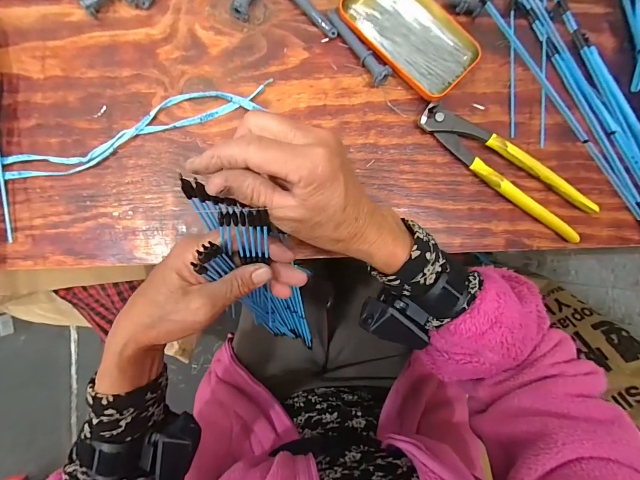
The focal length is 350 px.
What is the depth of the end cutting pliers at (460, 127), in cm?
36.1
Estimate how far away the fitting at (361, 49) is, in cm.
36.2
